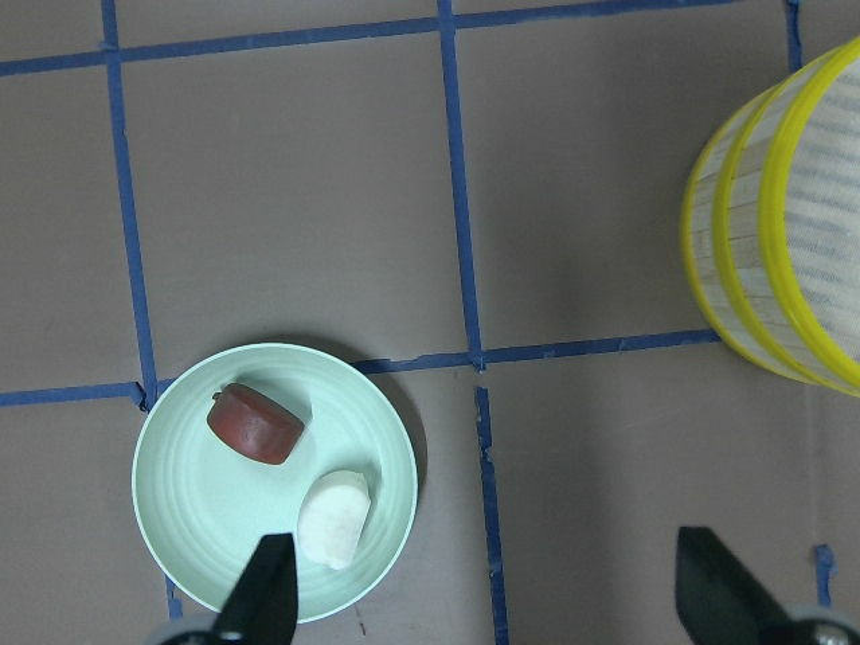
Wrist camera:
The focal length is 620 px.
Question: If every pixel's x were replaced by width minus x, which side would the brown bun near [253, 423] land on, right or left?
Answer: Right.

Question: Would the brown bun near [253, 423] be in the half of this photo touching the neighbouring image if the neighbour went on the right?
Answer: No.

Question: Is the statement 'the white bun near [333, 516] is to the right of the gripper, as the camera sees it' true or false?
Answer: False.

